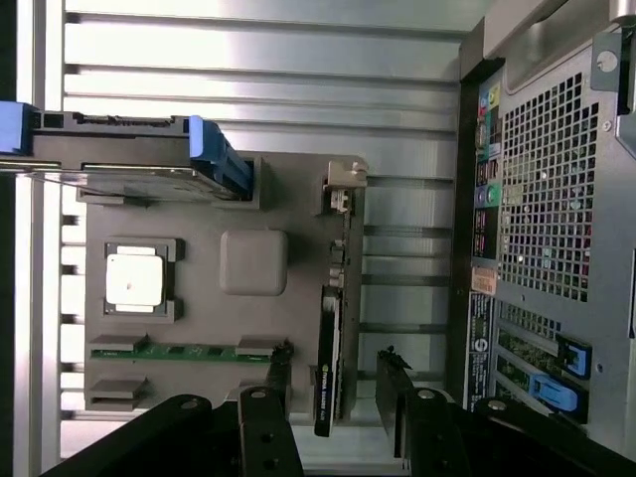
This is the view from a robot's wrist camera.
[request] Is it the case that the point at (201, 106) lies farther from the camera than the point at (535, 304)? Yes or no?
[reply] Yes
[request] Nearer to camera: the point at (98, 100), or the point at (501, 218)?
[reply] The point at (501, 218)
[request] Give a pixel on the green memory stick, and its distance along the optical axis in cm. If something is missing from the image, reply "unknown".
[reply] (189, 350), 29.9cm
